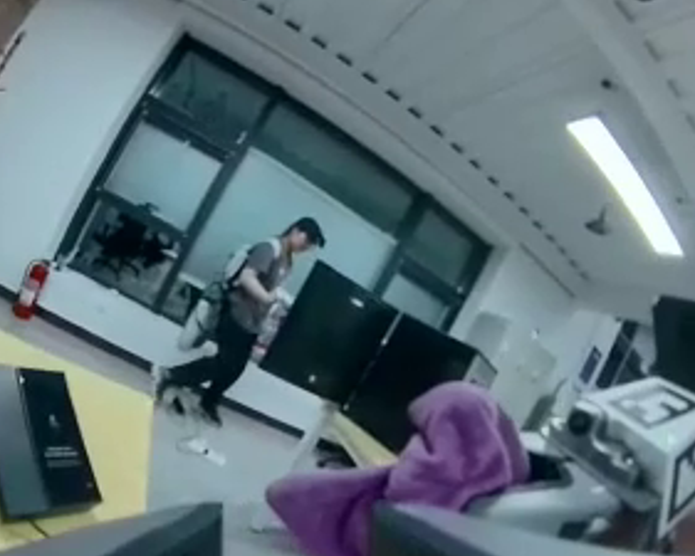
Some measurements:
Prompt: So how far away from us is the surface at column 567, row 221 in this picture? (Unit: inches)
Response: Maybe 121 in.

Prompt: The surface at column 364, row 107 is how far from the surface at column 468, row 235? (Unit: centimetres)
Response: It comes to 164 cm.

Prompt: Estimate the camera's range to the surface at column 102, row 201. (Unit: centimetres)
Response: Somewhere near 246 cm.

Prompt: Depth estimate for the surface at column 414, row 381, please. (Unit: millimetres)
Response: I'd say 1258 mm.

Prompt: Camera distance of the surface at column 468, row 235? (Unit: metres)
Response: Estimated at 3.71 m.

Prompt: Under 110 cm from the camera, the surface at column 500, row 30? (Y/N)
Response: N

